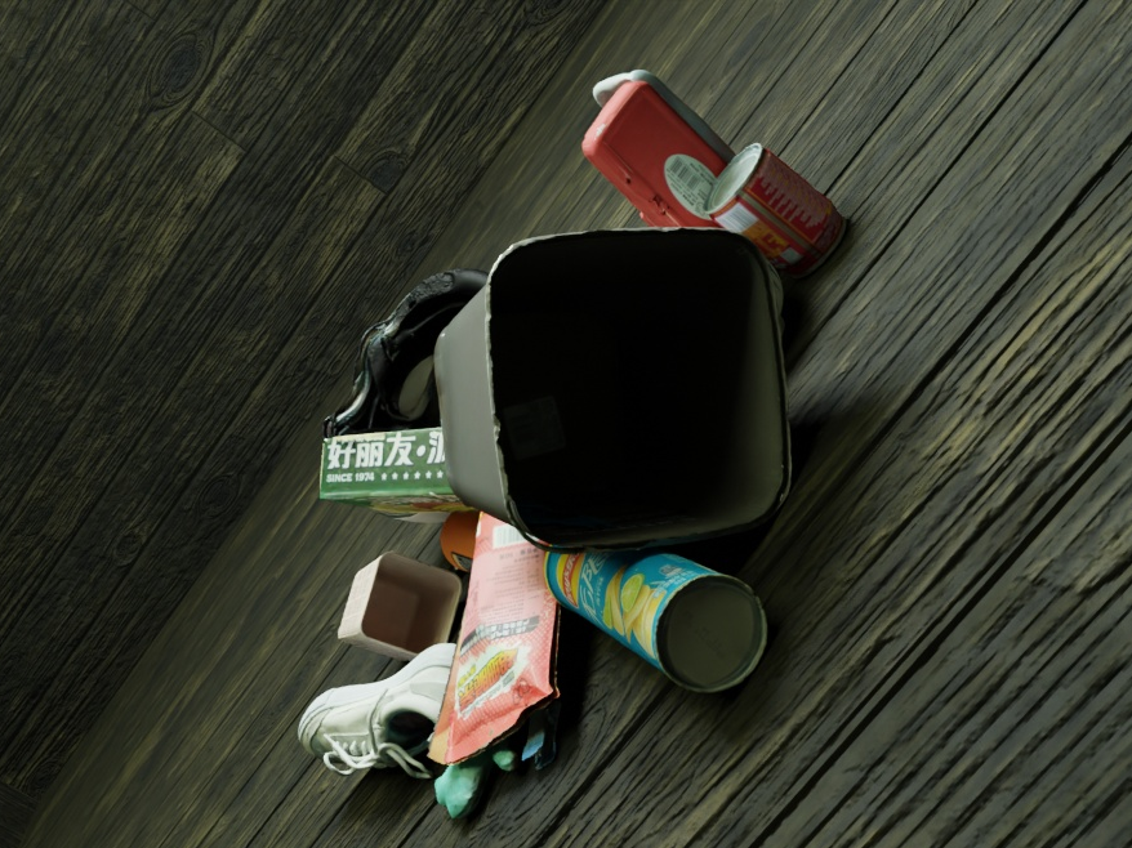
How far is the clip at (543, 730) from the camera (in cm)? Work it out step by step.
Edge pixels: (553, 699), (539, 769)
Real size across the line of sight ≈ 5.1 cm
Size in the image = √((553 − 539)² + (769 − 699)²) = 71 px
Focal length ≈ 1180 px
Depth = focal length × real size ÷ size in the image = 1180 × 5.1 ÷ 71 = 84.8 cm
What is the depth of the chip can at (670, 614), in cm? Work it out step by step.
Edge pixels: (551, 552), (741, 683)
Real size across the line of sight ≈ 15.0 cm
Size in the image = √((741 − 551)² + (683 − 552)²) = 231 px
Depth = focal length × real size ÷ size in the image = 1180 × 15.0 ÷ 231 = 76.6 cm
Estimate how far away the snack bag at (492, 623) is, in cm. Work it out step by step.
Edge pixels: (503, 521), (450, 765)
Real size across the line of sight ≈ 19.3 cm
Size in the image = √((503 − 450)² + (765 − 521)²) = 250 px
Depth = focal length × real size ÷ size in the image = 1180 × 19.3 ÷ 250 = 91.1 cm
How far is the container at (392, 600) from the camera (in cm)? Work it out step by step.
Edge pixels: (349, 590), (453, 624)
Real size across the line of sight ≈ 11.1 cm
Size in the image = √((453 − 349)² + (624 − 590)²) = 109 px
Depth = focal length × real size ÷ size in the image = 1180 × 11.1 ÷ 109 = 120.2 cm
